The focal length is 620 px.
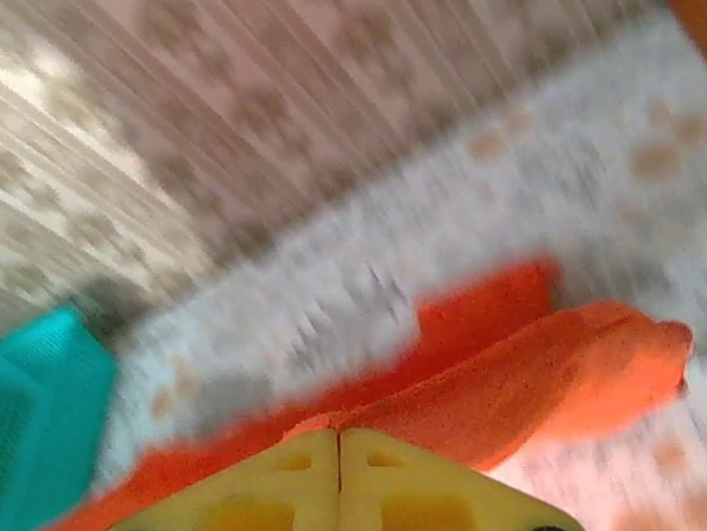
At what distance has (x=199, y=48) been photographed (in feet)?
1.982

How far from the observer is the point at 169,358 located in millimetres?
808

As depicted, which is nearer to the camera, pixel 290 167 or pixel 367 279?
pixel 367 279

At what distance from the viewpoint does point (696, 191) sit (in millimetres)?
500

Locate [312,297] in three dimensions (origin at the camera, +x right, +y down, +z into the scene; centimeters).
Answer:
(-4.7, 3.5, 70.6)

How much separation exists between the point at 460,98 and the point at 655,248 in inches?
11.21

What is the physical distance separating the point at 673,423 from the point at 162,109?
55.4 centimetres

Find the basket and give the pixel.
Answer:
(11, 457)

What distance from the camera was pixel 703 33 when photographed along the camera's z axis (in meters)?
0.556

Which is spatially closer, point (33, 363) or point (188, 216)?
point (188, 216)

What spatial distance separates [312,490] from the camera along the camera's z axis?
7.3 centimetres

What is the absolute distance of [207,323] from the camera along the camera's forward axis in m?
0.799

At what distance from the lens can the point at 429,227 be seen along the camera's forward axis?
65.4 centimetres

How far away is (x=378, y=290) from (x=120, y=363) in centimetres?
43.8

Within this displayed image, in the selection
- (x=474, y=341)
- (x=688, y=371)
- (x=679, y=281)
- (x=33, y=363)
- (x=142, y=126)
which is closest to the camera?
(x=688, y=371)

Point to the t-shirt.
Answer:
[531,378]

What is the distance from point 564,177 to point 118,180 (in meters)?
0.499

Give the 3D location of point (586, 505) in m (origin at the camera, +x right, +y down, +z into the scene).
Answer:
(0.160, 0.164, 0.437)

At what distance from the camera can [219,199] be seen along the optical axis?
2.489 feet
